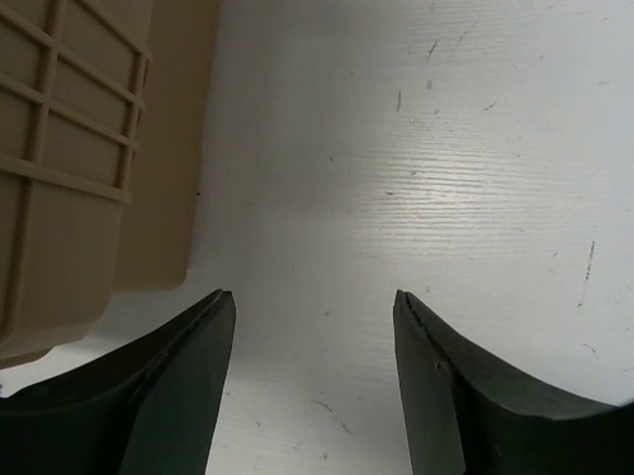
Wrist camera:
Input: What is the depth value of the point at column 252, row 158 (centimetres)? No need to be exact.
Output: 39 centimetres
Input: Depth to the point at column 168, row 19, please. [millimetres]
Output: 314 millimetres
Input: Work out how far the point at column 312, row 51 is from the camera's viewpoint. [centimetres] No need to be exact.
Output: 38 centimetres
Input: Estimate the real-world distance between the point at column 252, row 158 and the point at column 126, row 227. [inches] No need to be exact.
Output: 5 inches
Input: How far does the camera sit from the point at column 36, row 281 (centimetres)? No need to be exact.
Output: 15 centimetres
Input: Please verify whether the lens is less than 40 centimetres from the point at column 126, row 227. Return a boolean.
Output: True
